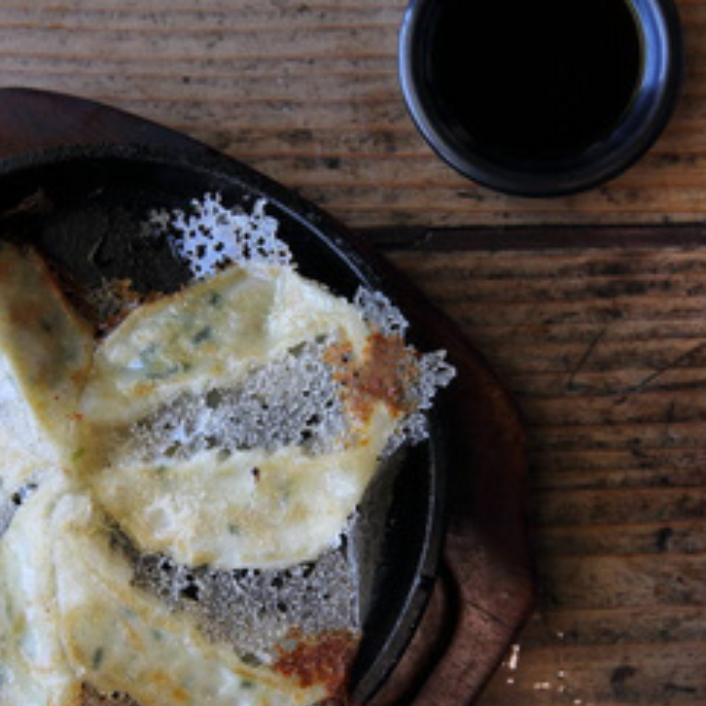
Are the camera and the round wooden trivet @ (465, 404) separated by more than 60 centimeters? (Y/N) N.
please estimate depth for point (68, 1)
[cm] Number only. 45.7
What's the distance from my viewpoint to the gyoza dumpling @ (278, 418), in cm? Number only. 40.6
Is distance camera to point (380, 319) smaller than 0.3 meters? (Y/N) N.
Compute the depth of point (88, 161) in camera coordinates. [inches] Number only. 16.0
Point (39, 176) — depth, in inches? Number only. 16.1
